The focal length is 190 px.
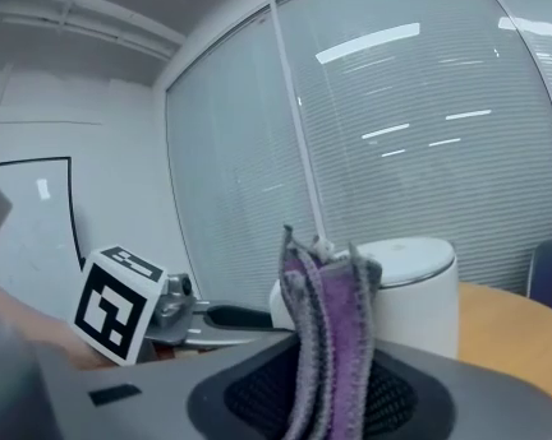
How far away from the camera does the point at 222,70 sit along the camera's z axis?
1084mm

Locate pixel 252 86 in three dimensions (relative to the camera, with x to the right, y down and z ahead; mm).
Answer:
(-156, -713, 960)

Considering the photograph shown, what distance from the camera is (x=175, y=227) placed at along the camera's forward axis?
1418mm

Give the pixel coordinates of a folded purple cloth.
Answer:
[326, 359]

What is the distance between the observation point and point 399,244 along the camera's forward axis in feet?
0.660

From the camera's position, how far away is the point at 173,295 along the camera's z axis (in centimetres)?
17.2

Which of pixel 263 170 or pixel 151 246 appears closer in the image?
pixel 263 170

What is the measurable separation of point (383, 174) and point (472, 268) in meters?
0.514

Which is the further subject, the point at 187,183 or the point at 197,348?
the point at 187,183

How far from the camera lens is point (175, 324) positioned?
0.465 feet

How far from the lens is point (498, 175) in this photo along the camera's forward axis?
391 mm

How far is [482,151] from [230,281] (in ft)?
4.647

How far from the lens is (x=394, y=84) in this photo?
1.916ft

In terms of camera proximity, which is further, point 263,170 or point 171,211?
point 171,211

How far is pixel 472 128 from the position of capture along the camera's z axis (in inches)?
17.13

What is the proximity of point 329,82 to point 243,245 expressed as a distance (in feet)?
2.988

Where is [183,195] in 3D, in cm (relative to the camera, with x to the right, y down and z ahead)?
(-65.6, -17.4, 137.1)

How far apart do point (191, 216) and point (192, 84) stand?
3.057 ft
